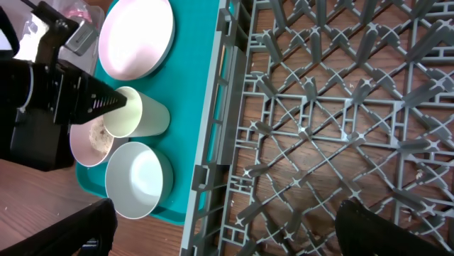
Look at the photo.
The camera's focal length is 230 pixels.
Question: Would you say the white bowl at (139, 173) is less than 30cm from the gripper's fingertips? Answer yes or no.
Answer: no

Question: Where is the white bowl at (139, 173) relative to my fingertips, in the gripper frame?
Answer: left by 15.6cm, down by 17.7cm and forward by 27.0cm

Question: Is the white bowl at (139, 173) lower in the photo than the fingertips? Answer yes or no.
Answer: no

